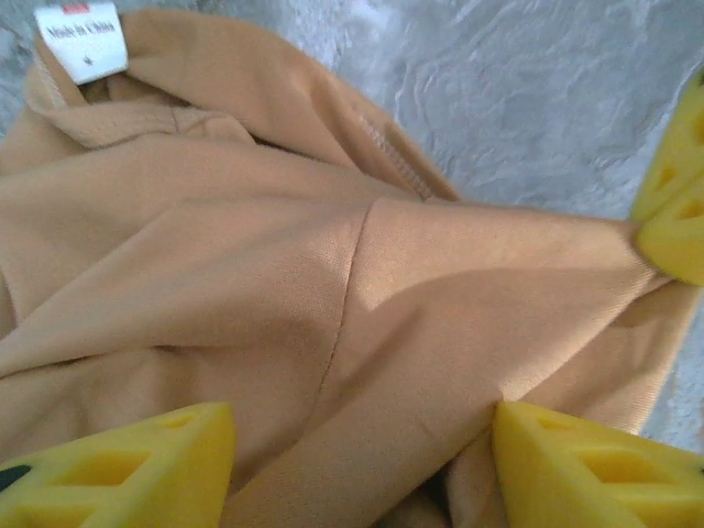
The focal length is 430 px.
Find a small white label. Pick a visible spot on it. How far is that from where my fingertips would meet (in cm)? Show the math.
Where the fingertips would meet: at (363, 427), depth ~ 9.3 cm
Small white label: at (81, 33), depth ~ 14.7 cm
Forward = object depth - fingertip depth = 14.7 - 9.3 = 5.4 cm
Right of the fingertips ~ -9.6 cm
Down from the fingertips ~ -11.4 cm
Straight-line distance = sqrt(forward**2 + right**2 + down**2) = sqrt(5.4**2 + (-9.6)**2 + (-11.4)**2) = 15.9 cm
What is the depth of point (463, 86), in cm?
17.3
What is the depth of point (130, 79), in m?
0.151
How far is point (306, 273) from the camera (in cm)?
9.5
